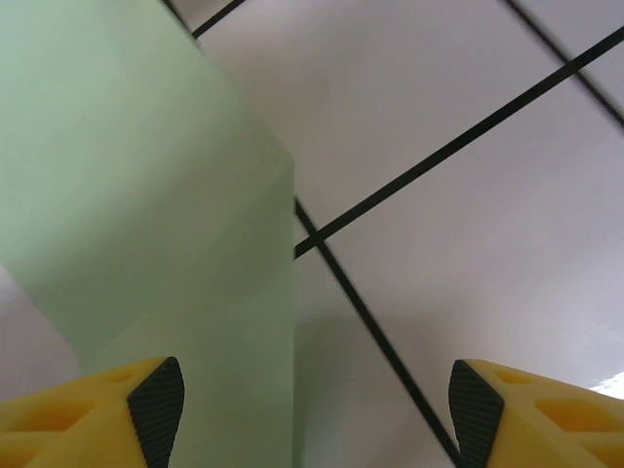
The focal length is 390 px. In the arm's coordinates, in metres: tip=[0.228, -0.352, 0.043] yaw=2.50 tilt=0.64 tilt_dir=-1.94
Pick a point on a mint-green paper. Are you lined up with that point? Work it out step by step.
Mint-green paper: at (146, 187)
Going straight down, the gripper lands at: (336, 354)
Error right in the picture ≈ -0.075 m
Error up in the picture ≈ 0.062 m
Picture right, in the arm's axes = (cos(yaw), sin(yaw)) = (cos(2.50), sin(2.50)) = (-0.801, 0.598)
Picture up, in the arm's axes = (-sin(yaw), cos(yaw)) = (-0.598, -0.801)
Move = error right × picture right + error up × picture up = -0.075 × (-0.801, 0.598) + 0.062 × (-0.598, -0.801) = (0.023, -0.095) m
Target = tip + move = (0.228, -0.352) + (0.023, -0.095) = (0.251, -0.447) m
Distance to move = √(0.023² + (-0.095)²) = 0.098 m
Lined up (within 0.02 m)? 0.098 ≥ 0.02, so no
